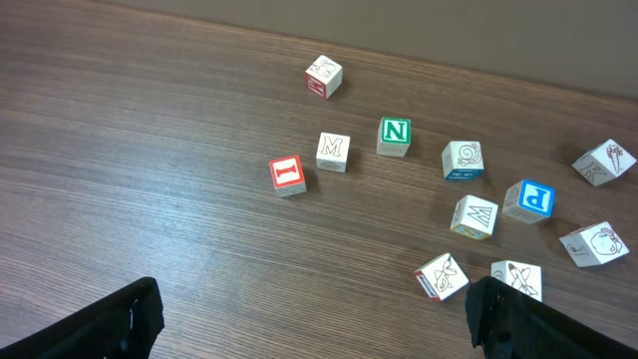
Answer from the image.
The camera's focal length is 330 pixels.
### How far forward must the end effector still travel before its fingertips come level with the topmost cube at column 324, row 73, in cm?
30.4

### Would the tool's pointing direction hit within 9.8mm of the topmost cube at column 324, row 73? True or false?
False

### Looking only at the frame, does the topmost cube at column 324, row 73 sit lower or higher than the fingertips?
Higher

